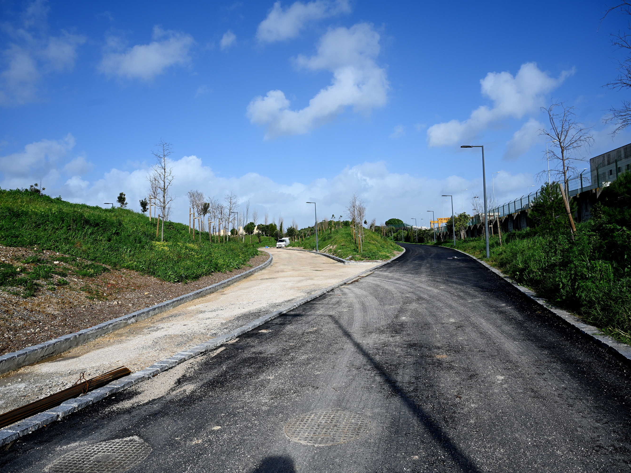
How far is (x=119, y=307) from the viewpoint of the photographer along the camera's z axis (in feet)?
30.4

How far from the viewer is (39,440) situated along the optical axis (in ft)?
11.2

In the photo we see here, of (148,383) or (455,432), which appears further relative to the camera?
(148,383)

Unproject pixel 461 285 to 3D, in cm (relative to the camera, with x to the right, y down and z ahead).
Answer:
(497, 168, 1230)

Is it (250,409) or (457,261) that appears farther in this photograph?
(457,261)

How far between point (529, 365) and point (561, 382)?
567mm

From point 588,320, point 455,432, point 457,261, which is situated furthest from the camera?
point 457,261

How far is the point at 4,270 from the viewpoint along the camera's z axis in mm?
8443

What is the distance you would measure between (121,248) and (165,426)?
12.8m

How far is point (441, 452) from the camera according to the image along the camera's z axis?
294cm

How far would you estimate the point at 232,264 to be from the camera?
19743mm

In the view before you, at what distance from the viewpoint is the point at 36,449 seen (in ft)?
10.6

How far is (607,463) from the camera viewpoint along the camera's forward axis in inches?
109

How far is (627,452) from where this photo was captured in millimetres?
2888

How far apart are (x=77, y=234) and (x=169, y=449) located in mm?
13658

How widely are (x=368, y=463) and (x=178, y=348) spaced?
4.43 meters

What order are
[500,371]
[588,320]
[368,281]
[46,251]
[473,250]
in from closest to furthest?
[500,371] → [588,320] → [46,251] → [368,281] → [473,250]

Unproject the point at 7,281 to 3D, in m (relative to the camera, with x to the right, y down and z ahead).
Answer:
(-7.00, 1.03, 8.08)

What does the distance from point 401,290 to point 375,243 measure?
86.0ft

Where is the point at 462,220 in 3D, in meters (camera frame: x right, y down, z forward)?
(23.43, -2.54, 57.66)

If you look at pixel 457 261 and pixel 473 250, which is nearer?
pixel 457 261

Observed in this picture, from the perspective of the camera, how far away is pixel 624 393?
12.9 ft

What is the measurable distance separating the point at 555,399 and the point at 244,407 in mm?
3313
